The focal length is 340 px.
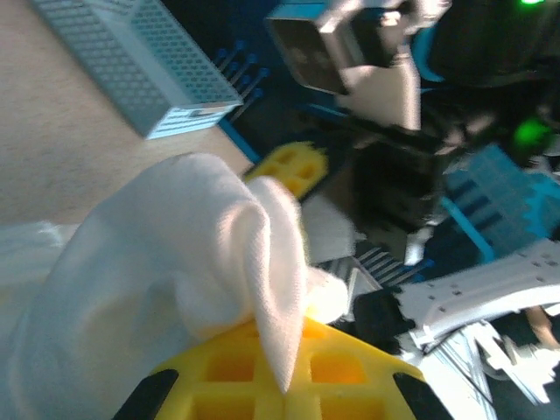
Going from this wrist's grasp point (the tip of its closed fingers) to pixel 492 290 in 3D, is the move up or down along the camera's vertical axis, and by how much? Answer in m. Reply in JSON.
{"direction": "down", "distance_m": 0.060}

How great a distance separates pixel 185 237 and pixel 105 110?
48.2cm

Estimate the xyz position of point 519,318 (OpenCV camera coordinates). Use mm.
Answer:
(879, 402, 1237)

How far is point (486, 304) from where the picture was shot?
1.279ft

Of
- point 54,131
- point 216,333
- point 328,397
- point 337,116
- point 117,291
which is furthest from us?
point 54,131

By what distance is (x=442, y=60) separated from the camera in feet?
0.631

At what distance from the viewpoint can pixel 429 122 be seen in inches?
7.64

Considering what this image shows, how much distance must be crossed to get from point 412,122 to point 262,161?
80 millimetres

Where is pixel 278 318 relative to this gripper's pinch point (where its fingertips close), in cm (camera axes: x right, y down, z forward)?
(-0.2, -1.3, -2.5)

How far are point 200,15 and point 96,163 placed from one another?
1.448 ft

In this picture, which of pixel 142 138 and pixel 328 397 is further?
pixel 142 138

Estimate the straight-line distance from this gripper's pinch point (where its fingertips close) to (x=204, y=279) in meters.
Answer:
0.028

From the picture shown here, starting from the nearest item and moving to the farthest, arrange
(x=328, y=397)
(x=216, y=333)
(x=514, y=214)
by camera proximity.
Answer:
(x=328, y=397), (x=216, y=333), (x=514, y=214)

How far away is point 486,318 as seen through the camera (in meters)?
0.405

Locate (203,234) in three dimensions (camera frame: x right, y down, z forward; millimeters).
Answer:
(-18, 6, 80)

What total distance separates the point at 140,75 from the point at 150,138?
0.091 meters

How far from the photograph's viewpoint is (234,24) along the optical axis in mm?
678

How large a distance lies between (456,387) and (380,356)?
0.885 meters

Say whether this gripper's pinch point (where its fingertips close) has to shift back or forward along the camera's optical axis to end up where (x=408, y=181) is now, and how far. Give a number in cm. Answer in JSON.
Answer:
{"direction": "forward", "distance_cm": 7.6}

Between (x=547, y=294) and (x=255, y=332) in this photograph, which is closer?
(x=255, y=332)

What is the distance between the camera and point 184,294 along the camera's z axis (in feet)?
0.274

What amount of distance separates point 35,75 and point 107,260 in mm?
455

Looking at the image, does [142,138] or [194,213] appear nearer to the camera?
[194,213]

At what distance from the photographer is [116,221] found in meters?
0.106

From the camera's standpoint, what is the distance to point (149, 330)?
99 millimetres

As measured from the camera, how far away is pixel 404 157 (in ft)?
0.539

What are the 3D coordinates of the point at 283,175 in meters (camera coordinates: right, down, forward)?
(0.002, -0.017, 0.170)
